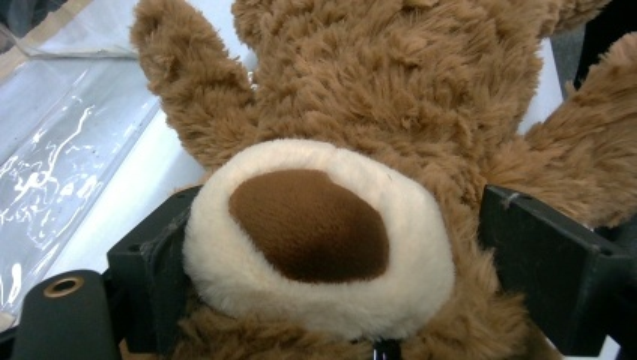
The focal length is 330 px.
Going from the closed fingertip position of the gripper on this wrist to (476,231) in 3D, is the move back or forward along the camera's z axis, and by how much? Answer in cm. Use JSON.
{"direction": "back", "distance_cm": 2.3}

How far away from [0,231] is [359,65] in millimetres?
272

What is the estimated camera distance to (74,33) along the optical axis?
359mm

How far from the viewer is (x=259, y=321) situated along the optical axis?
0.07m

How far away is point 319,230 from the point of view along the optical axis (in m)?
0.07

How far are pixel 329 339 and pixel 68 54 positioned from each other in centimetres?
40.9

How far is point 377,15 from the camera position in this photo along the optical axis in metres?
0.10

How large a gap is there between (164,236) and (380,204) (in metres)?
0.04

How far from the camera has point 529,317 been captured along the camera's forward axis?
0.244ft

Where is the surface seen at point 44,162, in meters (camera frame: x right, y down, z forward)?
(-0.219, -0.014, 0.258)

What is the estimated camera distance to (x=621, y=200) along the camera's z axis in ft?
0.32

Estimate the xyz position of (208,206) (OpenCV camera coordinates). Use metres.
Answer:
(-0.024, 0.006, 0.072)

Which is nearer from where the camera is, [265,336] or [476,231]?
[265,336]

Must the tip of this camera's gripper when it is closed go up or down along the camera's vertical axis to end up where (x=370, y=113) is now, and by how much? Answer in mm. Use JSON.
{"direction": "up", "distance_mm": 31}

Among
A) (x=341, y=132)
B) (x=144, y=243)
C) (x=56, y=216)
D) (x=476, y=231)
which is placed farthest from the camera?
(x=56, y=216)

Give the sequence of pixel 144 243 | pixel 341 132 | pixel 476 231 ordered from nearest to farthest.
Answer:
pixel 144 243 < pixel 476 231 < pixel 341 132

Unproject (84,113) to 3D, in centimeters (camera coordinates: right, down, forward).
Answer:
(-20.6, -5.9, 28.5)

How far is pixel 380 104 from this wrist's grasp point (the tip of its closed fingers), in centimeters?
3.6

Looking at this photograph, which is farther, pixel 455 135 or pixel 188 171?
pixel 188 171

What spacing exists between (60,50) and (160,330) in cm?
40.2

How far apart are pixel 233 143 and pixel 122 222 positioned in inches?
5.47

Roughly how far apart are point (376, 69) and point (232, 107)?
0.192 ft

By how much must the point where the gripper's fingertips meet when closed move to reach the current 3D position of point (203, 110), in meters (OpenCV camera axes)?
(-0.056, -0.036, 0.018)

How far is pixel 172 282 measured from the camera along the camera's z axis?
6.6cm

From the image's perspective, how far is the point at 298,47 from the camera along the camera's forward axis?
4.46 inches

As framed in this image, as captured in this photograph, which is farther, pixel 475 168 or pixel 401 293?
pixel 475 168

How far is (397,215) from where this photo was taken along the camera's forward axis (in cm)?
7.0
